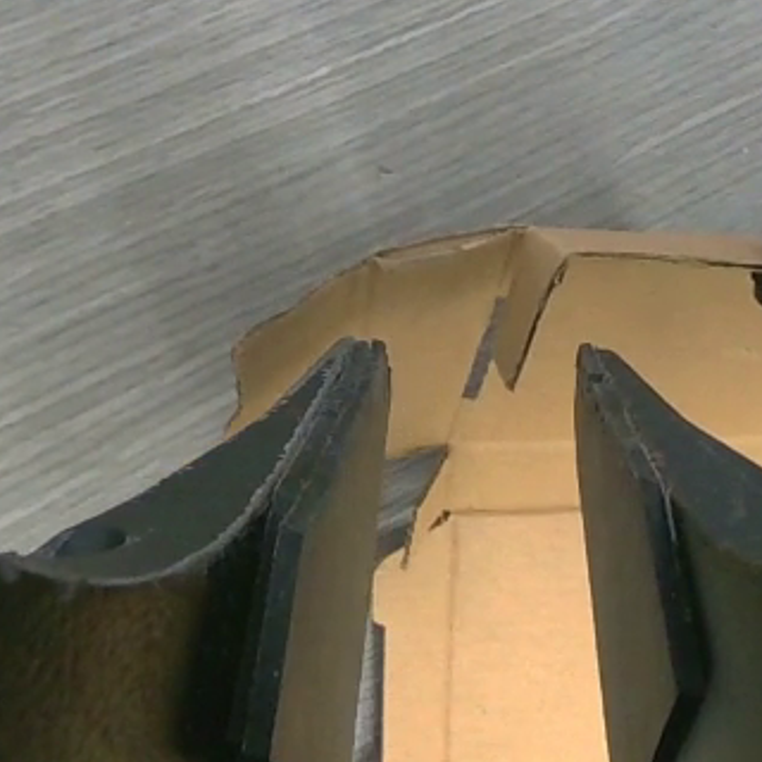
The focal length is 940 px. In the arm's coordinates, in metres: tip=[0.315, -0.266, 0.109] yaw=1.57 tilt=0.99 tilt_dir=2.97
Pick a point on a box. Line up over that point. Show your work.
Box: pixel (506, 739)
Spot straight below the gripper: (392, 357)
Gap right in the image ≈ 0.030 m
Gap up in the image ≈ -0.099 m
Image right, in the arm's axes = (cos(yaw), sin(yaw)) = (cos(1.57), sin(1.57)) = (0.001, 1.000)
Image up, in the arm's axes = (-sin(yaw), cos(yaw)) = (-1.000, 0.001)
Move = gap right * image right + gap up * image up = 0.030 * (0.001, 1.000) + (-0.099) * (-1.000, 0.001) = (0.099, 0.030) m
New position = tip + move = (0.315, -0.266) + (0.099, 0.030) = (0.414, -0.236) m
Distance to move = sqrt(0.099^2 + 0.030^2) = 0.103 m
Lined up before moving (within 0.02 m)? 0.103 >= 0.02, so no
